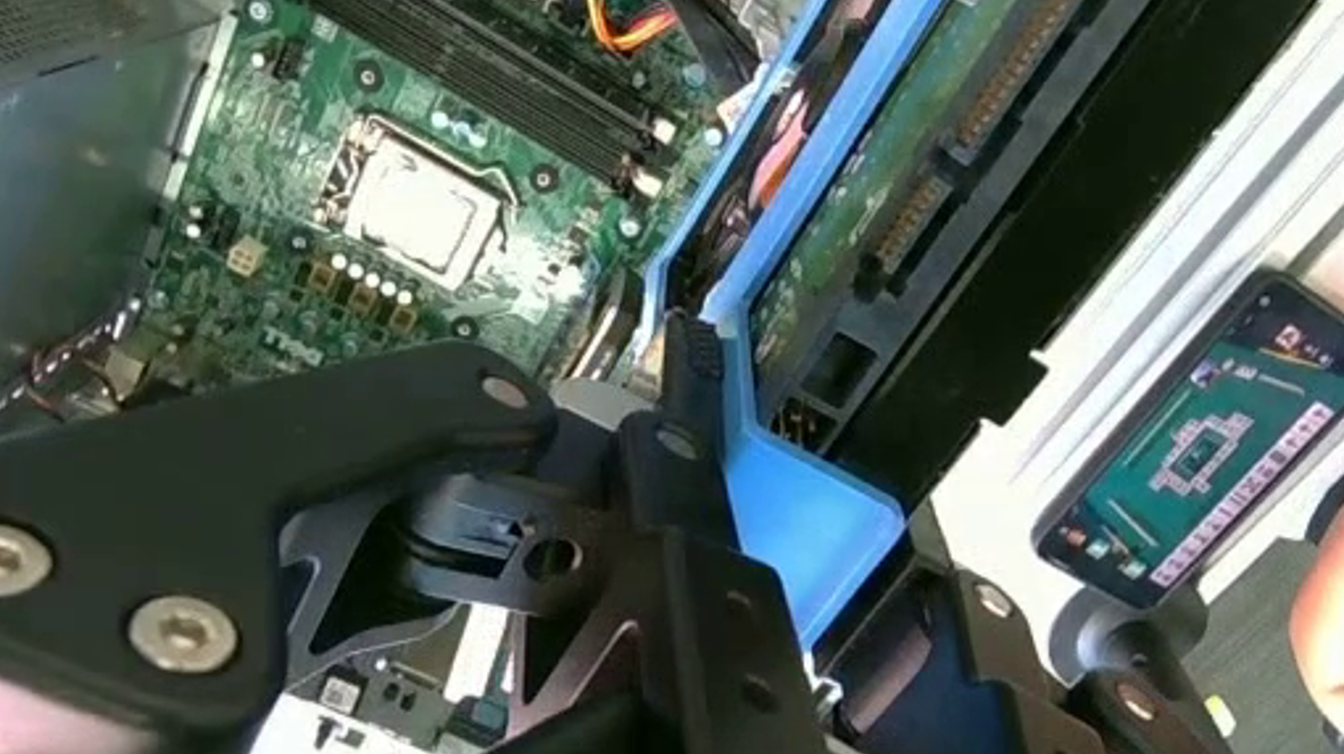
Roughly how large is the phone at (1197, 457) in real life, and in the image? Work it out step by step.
Physical span ≈ 16.2 cm
Edge pixels: (1087, 580), (1332, 308)
Span in pixels = √((1332 − 1087)² + (580 − 308)²) = 366 px
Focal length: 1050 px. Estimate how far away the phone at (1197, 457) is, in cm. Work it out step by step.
Depth = focal length × physical span ÷ span in pixels = 1050 × 16.2 ÷ 366 = 46.5 cm
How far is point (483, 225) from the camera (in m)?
0.42
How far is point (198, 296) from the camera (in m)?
0.44
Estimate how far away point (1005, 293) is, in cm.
12.0
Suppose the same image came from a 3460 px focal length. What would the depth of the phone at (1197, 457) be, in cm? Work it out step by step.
Depth = focal length × physical span ÷ span in pixels = 3460 × 16.2 ÷ 366 = 153.1 cm
